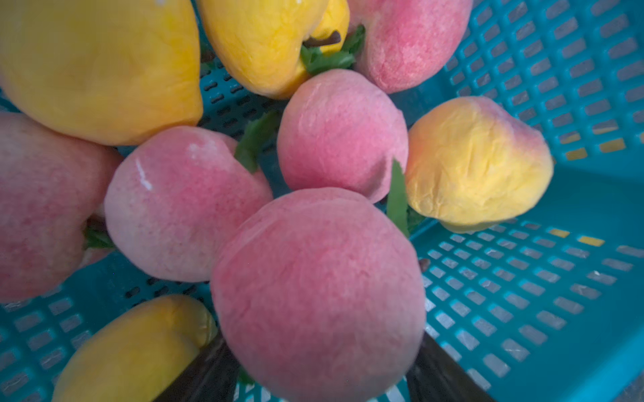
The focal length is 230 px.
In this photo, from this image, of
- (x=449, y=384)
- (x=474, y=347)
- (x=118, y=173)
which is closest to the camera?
(x=449, y=384)

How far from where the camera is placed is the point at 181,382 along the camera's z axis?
0.207 ft

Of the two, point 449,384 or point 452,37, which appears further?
point 452,37

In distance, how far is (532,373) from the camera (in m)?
0.098

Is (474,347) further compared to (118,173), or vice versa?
(474,347)

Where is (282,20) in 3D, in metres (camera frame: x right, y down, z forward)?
(-0.015, -0.071, 0.094)

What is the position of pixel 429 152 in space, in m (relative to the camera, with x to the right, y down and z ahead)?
(0.060, -0.026, 0.124)

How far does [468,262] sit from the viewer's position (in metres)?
0.150

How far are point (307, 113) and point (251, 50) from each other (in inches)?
1.38

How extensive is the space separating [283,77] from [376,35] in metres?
0.056

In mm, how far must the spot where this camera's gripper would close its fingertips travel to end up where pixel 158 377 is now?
72

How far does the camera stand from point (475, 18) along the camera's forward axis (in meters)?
0.143

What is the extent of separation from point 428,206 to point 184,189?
4.96 inches

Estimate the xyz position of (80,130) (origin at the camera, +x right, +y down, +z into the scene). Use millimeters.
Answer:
(-100, -29, 94)

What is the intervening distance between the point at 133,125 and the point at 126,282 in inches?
4.05

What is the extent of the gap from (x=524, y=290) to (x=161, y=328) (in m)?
0.189

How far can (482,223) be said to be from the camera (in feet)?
0.441

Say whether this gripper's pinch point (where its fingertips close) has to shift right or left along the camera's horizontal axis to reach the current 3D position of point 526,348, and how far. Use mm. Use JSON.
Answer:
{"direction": "right", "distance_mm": 97}

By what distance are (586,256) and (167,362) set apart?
21.5cm

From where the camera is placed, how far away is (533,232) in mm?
140

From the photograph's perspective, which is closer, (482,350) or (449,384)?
(449,384)

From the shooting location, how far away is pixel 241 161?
0.106 meters

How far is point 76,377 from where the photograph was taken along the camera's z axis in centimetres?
9.5

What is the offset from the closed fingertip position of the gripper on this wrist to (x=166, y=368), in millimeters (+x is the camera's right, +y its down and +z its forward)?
(-68, 18, 4)

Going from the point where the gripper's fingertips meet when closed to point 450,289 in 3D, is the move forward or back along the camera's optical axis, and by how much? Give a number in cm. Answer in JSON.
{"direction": "forward", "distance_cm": 4.9}

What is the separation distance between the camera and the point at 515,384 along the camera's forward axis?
99mm

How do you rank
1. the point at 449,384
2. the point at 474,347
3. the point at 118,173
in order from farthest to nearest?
the point at 474,347, the point at 118,173, the point at 449,384
